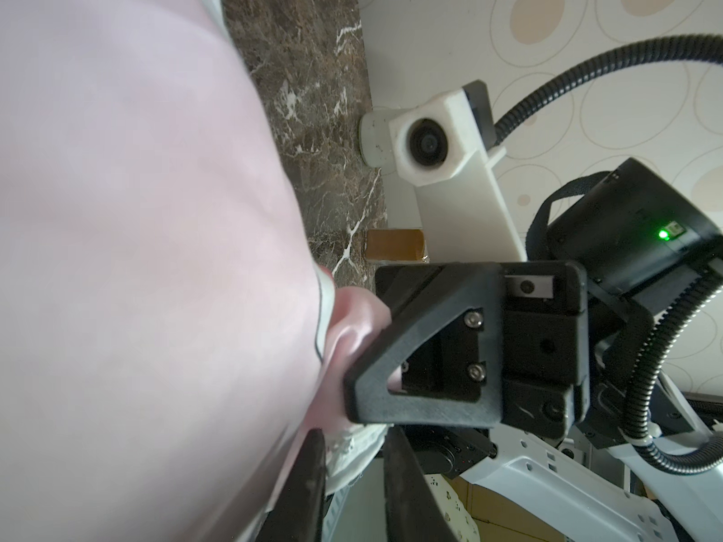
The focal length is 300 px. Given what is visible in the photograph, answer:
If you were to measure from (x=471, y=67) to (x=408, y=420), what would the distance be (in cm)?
47.5

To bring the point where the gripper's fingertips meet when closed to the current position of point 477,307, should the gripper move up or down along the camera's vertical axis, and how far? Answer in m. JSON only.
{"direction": "up", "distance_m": 0.036}

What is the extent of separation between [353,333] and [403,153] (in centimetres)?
8.8

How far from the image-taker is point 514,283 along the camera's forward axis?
14.8cm

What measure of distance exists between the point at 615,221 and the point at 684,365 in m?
0.52

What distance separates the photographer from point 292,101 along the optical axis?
0.27 meters

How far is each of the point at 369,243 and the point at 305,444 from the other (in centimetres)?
37.0

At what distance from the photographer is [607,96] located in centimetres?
40.0

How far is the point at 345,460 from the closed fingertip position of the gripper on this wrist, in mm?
17

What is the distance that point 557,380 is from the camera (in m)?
0.13

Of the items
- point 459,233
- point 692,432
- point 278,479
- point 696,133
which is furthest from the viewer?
point 696,133

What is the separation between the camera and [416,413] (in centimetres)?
11.0

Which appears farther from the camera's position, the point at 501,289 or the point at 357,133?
the point at 357,133

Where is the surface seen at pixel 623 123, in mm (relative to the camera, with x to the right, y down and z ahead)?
(343, -181, 404)

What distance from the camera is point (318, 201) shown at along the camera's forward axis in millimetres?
319

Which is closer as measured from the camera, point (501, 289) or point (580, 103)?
point (501, 289)

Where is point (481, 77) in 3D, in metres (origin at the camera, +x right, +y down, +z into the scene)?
(0.169, -0.257, 0.431)

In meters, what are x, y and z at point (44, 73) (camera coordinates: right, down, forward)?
(-0.039, -0.023, 0.036)

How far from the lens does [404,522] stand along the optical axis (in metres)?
0.06

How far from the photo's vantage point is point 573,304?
132 millimetres

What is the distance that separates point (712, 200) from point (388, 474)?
574 millimetres

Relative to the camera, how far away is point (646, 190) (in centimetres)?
16.4

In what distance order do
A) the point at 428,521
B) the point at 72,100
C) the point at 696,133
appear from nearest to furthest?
the point at 72,100 → the point at 428,521 → the point at 696,133

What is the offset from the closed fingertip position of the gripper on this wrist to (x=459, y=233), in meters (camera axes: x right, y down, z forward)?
(0.054, -0.069, 0.067)

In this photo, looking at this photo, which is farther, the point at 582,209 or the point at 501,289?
the point at 582,209

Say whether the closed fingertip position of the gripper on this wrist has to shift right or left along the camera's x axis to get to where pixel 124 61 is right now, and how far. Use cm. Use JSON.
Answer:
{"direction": "left", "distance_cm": 3.0}

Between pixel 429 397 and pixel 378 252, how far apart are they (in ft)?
1.07
